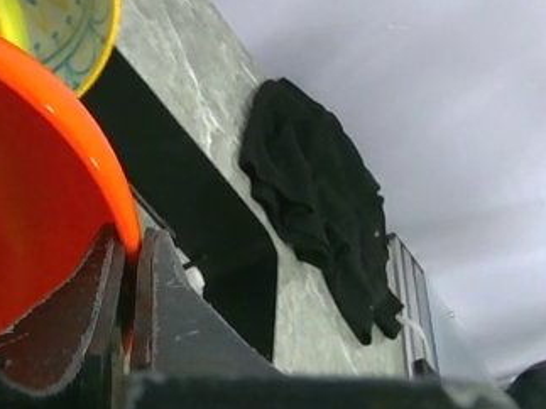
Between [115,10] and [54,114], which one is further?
[115,10]

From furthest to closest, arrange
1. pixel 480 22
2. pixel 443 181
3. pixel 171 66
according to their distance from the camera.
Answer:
pixel 443 181 → pixel 480 22 → pixel 171 66

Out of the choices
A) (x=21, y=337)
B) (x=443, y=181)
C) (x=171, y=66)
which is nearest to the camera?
(x=21, y=337)

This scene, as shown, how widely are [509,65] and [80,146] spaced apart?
684 mm

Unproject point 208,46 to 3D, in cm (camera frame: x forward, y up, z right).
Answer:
(60.9, 14.7, -6.0)

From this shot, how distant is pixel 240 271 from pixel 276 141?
0.247 metres

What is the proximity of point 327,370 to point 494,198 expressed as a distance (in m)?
0.395

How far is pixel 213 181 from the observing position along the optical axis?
0.348m

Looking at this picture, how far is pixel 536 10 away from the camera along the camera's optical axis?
0.694 meters

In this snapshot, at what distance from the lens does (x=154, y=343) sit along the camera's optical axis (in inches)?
3.20

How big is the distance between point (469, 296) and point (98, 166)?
85.8 cm

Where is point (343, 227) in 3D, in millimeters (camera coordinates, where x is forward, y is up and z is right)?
(654, -21, 65)

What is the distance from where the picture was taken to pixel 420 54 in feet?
2.385

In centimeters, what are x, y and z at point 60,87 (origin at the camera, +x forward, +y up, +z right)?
(12.7, 2.4, -4.3)

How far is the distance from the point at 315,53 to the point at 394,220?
24.7cm

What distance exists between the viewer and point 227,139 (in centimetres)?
55.2

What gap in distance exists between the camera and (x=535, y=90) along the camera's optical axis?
74.5cm

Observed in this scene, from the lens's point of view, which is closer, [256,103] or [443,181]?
[256,103]

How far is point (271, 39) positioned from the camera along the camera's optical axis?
724mm

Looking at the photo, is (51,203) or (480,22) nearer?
(51,203)

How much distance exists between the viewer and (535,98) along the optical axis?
75.0cm

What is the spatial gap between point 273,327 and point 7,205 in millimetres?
186

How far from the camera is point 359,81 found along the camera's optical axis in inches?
29.50
